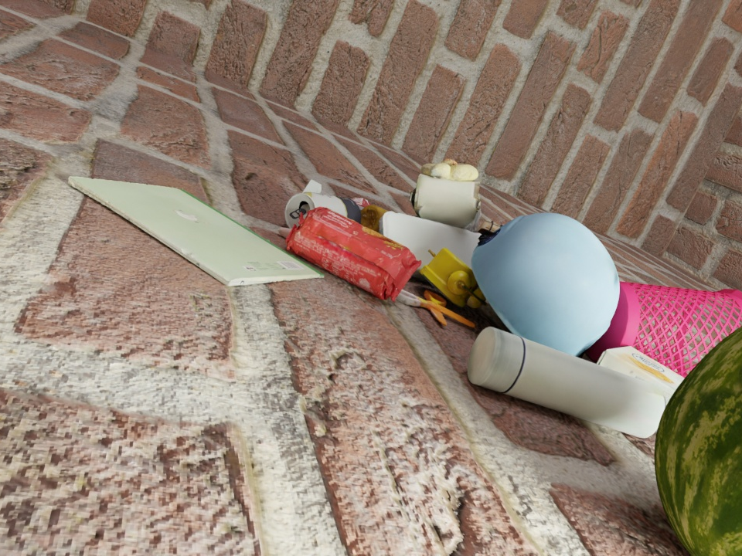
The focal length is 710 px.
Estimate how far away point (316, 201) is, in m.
1.020
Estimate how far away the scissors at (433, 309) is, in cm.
95.4
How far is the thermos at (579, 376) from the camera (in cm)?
79.8
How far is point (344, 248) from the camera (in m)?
0.870
